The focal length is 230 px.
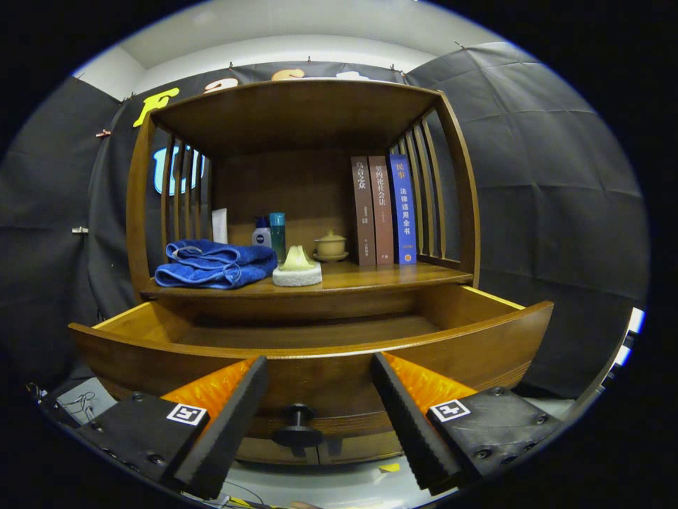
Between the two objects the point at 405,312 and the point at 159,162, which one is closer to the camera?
the point at 405,312

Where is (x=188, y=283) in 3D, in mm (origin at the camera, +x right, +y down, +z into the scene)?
(-229, 50, 299)

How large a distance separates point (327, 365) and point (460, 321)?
0.27m

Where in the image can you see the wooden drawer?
(313,353)

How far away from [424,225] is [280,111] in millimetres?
408

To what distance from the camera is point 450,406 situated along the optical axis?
0.204ft

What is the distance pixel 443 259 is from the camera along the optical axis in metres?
0.41

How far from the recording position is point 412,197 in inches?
18.47

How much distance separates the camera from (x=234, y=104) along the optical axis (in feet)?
0.98

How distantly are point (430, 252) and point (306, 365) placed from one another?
40.5cm

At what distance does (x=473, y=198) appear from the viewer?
0.997ft

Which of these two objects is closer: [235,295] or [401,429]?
[401,429]

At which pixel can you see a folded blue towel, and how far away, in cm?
[214, 264], 32.8 cm

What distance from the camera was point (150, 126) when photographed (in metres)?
0.24

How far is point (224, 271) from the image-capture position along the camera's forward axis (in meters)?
0.30

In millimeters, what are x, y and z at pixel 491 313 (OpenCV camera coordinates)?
(204, 85, 247)

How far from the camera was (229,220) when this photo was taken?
609 millimetres

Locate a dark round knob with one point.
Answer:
(299, 424)

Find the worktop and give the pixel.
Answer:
[369, 277]

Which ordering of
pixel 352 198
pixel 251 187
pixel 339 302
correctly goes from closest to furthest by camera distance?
pixel 339 302
pixel 352 198
pixel 251 187

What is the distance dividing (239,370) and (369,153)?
69.6 cm
